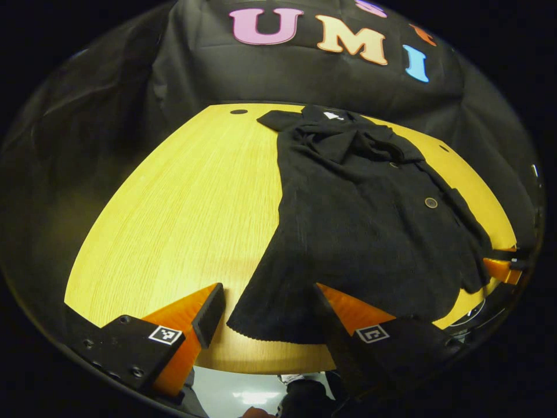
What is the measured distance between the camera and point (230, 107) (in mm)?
516

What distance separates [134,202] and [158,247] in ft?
0.311

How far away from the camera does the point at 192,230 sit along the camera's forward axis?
16.7cm

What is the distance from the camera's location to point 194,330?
0.069m

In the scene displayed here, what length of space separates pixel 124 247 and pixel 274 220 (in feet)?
0.546

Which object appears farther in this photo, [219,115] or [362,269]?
[219,115]

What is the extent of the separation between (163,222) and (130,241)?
47 mm

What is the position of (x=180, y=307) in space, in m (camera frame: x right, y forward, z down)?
(-0.060, 0.087, 0.070)

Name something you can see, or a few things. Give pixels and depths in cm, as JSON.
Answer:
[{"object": "black corduroy button-up garment", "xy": [358, 233], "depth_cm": 17.3}, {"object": "yellow wooden table", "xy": [185, 202], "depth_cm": 19.4}]

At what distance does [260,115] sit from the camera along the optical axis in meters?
0.442

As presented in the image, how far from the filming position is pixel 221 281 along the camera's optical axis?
0.440 feet

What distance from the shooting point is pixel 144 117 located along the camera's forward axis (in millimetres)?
526

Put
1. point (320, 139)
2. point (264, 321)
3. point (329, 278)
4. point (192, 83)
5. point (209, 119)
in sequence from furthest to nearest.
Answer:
point (192, 83) > point (209, 119) > point (320, 139) > point (329, 278) > point (264, 321)

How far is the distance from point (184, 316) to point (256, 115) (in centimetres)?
52.1

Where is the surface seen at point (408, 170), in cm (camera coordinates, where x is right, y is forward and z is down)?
(24.0, 27.1, -7.9)

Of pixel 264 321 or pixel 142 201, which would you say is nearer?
pixel 264 321

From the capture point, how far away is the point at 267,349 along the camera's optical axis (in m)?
0.096

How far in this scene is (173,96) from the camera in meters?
0.594
